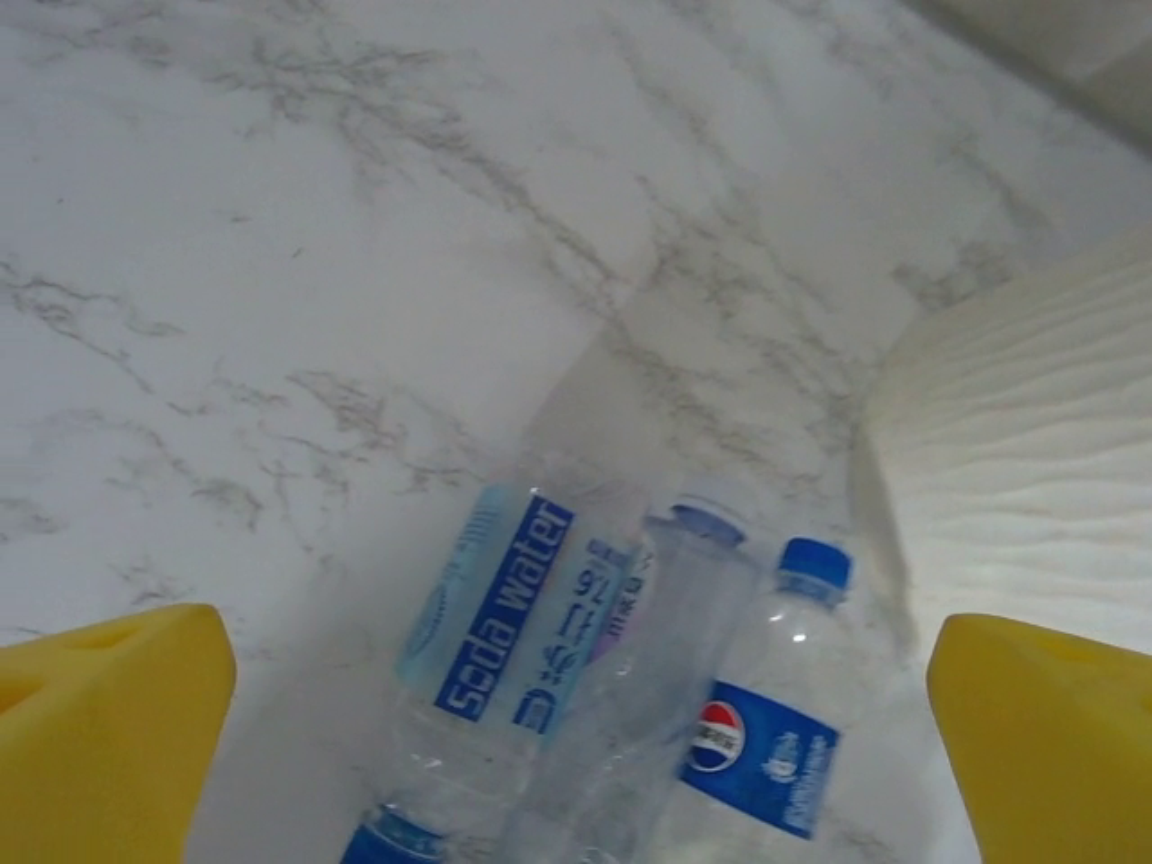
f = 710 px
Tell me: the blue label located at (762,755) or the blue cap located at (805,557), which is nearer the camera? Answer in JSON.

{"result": "blue label"}

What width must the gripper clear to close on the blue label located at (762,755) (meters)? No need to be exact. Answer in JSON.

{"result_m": 0.05}

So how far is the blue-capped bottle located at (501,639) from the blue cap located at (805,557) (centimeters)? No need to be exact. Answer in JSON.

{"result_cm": 14}

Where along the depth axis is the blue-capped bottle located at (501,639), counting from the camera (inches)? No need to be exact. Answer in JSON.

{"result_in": 9}

